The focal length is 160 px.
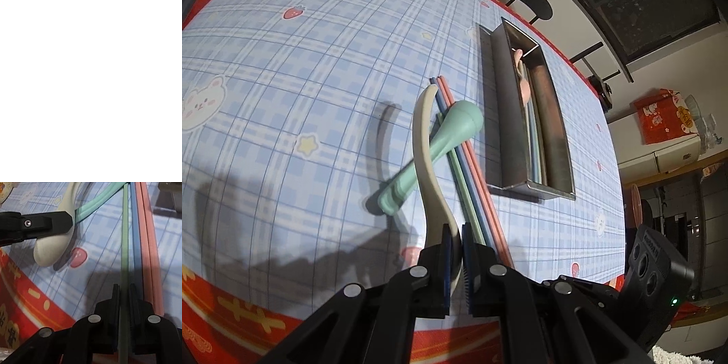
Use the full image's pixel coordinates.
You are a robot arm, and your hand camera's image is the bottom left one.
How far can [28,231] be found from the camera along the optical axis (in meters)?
0.113

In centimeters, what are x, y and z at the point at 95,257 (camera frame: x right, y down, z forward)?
(0.5, -1.6, 16.2)

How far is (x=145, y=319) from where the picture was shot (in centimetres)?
8.2

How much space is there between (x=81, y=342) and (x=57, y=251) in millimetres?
91

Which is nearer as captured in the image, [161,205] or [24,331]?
[161,205]

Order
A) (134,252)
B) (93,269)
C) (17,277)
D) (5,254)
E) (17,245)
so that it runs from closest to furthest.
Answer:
(134,252) → (93,269) → (17,277) → (17,245) → (5,254)

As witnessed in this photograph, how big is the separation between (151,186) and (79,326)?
0.154m

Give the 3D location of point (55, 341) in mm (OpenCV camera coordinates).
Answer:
(-19, 36, 76)

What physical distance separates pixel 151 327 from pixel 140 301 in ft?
0.080

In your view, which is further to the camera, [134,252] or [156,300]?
[134,252]

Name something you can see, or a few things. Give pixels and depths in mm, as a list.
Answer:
- green chopstick [124,256]: 142 mm

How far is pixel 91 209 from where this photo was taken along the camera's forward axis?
17.8 cm

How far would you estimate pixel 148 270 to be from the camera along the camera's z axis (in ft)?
0.401

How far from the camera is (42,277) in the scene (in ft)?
0.664

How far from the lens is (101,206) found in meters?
0.175

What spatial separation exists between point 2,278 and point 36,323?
140mm

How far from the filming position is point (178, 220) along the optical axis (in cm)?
12.0

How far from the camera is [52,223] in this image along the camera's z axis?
12.5cm
